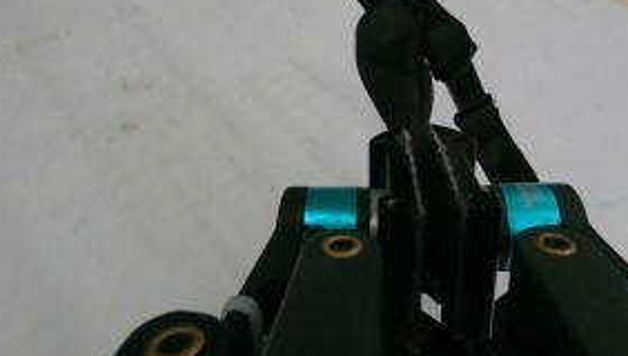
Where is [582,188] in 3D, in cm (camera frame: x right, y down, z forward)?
(13.5, 0.5, 23.1)

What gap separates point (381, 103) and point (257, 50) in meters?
0.19

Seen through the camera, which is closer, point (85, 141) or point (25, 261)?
point (25, 261)

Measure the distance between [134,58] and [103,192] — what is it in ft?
0.32

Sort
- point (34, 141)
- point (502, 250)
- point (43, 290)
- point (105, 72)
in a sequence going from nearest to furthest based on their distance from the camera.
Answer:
point (502, 250) < point (43, 290) < point (34, 141) < point (105, 72)

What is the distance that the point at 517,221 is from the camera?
8.1 cm

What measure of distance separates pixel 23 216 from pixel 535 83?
0.904 ft

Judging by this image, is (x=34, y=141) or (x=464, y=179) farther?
(x=34, y=141)

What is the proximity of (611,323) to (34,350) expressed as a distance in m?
0.19

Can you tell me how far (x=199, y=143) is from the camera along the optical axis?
249 millimetres

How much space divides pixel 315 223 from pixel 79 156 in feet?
0.63

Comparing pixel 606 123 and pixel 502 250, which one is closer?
pixel 502 250

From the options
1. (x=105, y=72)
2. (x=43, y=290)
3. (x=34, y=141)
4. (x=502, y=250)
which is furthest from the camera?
(x=105, y=72)

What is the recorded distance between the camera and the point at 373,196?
0.09 metres

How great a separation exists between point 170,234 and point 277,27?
0.519 ft

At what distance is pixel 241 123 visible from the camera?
0.26 metres

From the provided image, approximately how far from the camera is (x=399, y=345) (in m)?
0.09

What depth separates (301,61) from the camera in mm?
290

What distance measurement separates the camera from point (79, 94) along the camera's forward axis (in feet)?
0.89

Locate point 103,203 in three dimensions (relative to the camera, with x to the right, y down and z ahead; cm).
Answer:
(-9.2, 1.1, 22.7)

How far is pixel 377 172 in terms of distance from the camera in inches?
4.35

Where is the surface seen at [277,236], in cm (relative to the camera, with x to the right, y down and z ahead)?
(-0.6, 1.0, 8.5)

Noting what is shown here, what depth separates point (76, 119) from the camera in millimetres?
259
